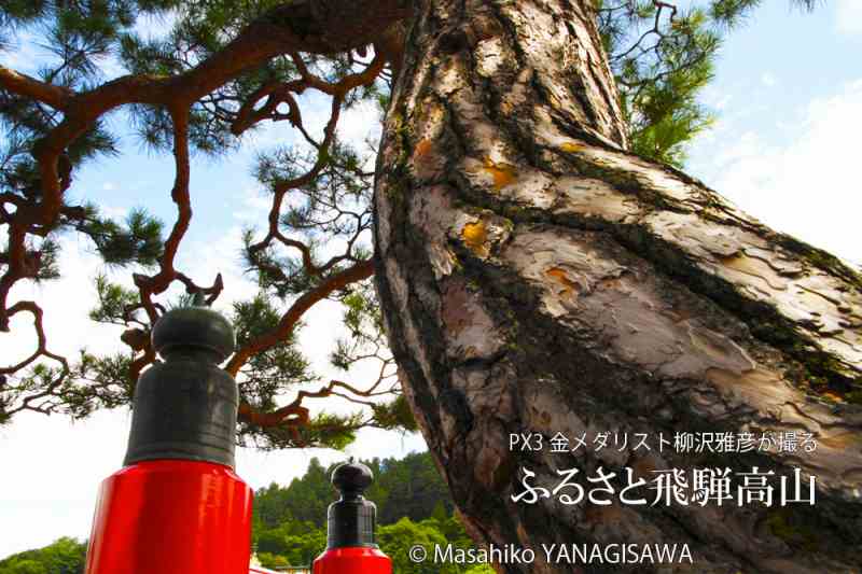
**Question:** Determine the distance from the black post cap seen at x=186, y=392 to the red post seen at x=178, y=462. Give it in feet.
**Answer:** 0.6 feet

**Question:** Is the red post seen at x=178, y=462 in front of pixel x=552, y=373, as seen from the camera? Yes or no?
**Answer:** no

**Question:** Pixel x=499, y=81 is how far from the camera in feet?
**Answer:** 6.7 feet

